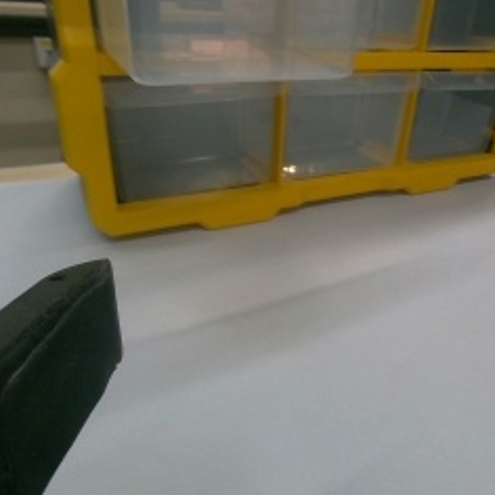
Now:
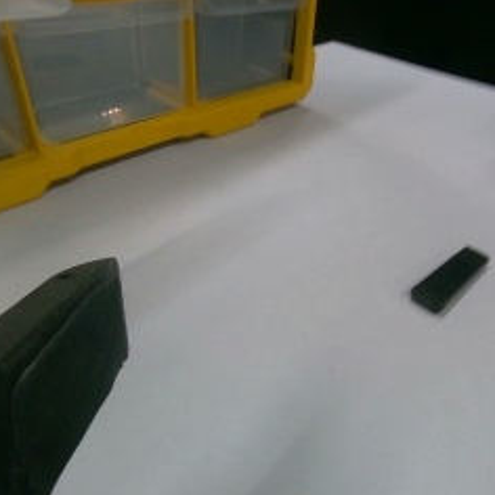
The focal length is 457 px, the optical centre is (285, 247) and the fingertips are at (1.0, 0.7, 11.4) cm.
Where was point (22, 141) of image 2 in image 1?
[267, 174]
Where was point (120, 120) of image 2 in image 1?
[339, 169]
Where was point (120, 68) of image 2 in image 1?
[339, 129]
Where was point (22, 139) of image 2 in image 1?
[267, 172]
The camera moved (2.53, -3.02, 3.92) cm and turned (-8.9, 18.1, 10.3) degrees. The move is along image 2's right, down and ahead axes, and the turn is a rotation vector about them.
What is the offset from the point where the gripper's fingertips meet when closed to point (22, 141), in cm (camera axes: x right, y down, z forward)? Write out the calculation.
Same point in image 1: (267, 174)
Lens distortion: small
With the camera's turn undone = (267, 174) rotated by (8.9, -18.1, -10.3) degrees = (91, 109)
Parallax in x = 91 − 22 = 69 px
Pixels from centre = 91 − 285 = -194 px
Depth = (focal length × move right − pixels from centre × move ahead) ÷ parallax = (457 × 2.53 − (-194) × 3.92) ÷ 69 = (1156.21 − (-760.48)) ÷ 69 = 1916.69 ÷ 69 = 27.8 cm
Right of the camera ≈ -16.2 cm
Down from the camera ≈ -6.5 cm
Offset = (right, down, depth) − fingertips = (-16.2, -6.5, 27.8) − (1.0, 0.7, 11.4) = (-17.2, -7.2, 16.4) cm
If I closed now, would that point be between the fingertips? no
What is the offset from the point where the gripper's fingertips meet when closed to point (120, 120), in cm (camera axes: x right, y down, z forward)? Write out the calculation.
Same point in image 1: (339, 169)
Lens distortion: small
With the camera's turn undone = (339, 169) rotated by (8.9, -18.1, -10.3) degrees = (170, 95)
Parallax in x = 170 − 120 = 50 px
Pixels from centre = 170 − 285 = -115 px
Depth = (focal length × move right − pixels from centre × move ahead) ÷ parallax = (457 × 2.53 − (-115) × 3.92) ÷ 50 = (1156.21 − (-450.8)) ÷ 50 = 1607.01 ÷ 50 = 32.1 cm
Right of the camera = (x − centre x) × depth ÷ focal length = (120 − 285) × 32.1 ÷ 457 = -11.6 cm
Down from the camera = (y − centre y) × depth ÷ focal length = (120 − 247) × 32.1 ÷ 457 = -8.9 cm
Offset = (right, down, depth) − fingertips = (-11.6, -8.9, 32.1) − (1.0, 0.7, 11.4) = (-12.6, -9.6, 20.7) cm
If I closed now, would that point be between the fingertips? no
